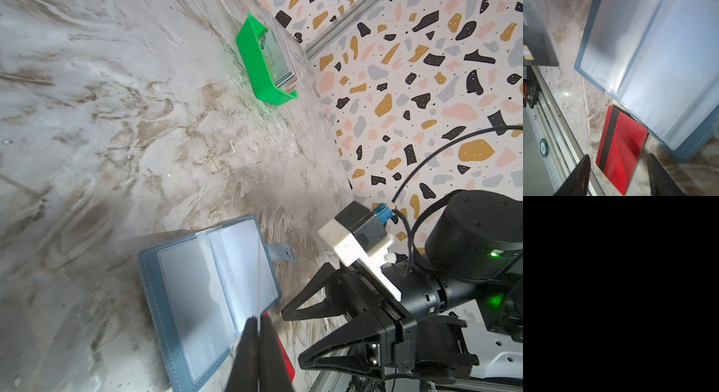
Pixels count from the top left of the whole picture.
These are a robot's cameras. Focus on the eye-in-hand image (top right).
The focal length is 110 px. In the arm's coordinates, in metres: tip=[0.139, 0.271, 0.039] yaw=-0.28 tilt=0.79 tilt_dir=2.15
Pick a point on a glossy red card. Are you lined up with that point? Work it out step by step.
Glossy red card: pixel (622, 144)
Where the gripper would land, going straight down: (634, 149)
Offset right in the picture ≈ -0.016 m
Offset up in the picture ≈ 0.002 m
Picture right, in the arm's axes = (cos(yaw), sin(yaw)) = (cos(-0.28), sin(-0.28)) = (0.961, -0.276)
Picture up, in the arm's axes = (-sin(yaw), cos(yaw)) = (0.276, 0.961)
Move = offset right × picture right + offset up × picture up = -0.016 × (0.961, -0.276) + 0.002 × (0.276, 0.961) = (-0.015, 0.006) m
Goal = tip + move = (0.139, 0.271) + (-0.015, 0.006) = (0.124, 0.277) m
Distance to move = √((-0.015)² + 0.006²) = 0.016 m
Lined up (within 0.02 m)? 0.016 < 0.02, so yes
